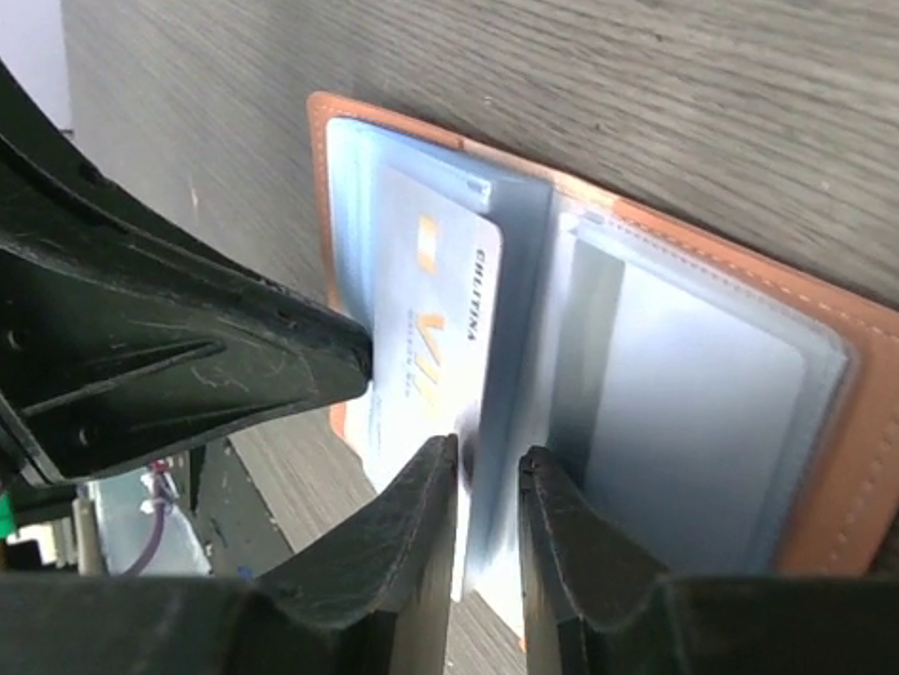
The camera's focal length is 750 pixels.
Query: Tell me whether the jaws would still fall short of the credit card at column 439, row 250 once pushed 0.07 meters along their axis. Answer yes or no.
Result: no
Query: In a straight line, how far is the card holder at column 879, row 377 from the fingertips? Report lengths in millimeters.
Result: ~78 millimeters
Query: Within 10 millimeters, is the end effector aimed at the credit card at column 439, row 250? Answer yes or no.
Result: no
